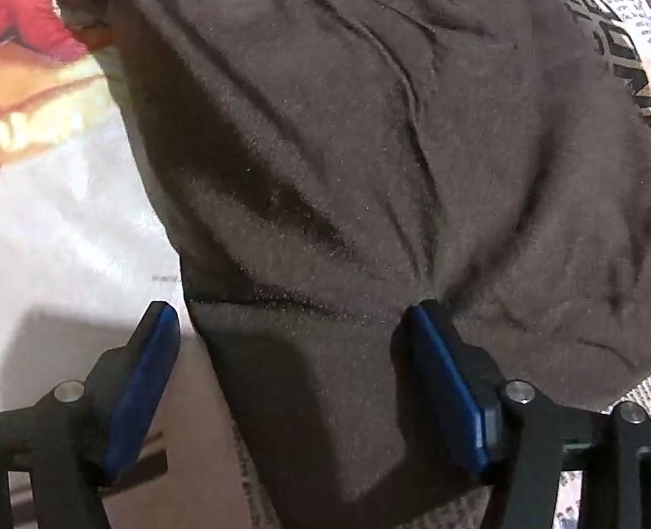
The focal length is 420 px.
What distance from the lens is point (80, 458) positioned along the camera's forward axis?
59 mm

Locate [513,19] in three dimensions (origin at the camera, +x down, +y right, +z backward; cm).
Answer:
(-9.9, 8.2, -13.9)

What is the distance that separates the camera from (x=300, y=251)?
0.108 metres

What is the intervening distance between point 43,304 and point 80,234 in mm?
24

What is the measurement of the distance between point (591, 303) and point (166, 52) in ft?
0.520

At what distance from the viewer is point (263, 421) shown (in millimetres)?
102

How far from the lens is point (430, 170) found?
11.8 centimetres

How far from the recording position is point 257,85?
10.7cm

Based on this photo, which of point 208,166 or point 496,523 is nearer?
point 496,523

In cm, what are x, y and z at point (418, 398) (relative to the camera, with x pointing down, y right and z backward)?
(3.5, 2.4, -10.3)

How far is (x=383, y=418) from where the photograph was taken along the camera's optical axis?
0.328 ft

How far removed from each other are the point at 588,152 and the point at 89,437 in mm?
174

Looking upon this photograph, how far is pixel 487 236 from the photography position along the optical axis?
119mm

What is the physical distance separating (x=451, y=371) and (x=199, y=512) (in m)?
0.076

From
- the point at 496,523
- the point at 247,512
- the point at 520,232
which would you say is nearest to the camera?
the point at 496,523

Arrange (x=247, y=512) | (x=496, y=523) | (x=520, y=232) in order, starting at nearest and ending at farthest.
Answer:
(x=496, y=523), (x=247, y=512), (x=520, y=232)

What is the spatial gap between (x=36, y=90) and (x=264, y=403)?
12.5 cm

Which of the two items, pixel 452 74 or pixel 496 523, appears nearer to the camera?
pixel 496 523

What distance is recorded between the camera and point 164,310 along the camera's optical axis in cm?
10.1

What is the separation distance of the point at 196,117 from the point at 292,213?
39 mm

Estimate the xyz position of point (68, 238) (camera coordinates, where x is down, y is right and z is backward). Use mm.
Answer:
(-5, -76, -107)

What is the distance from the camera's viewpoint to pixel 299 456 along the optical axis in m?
0.098
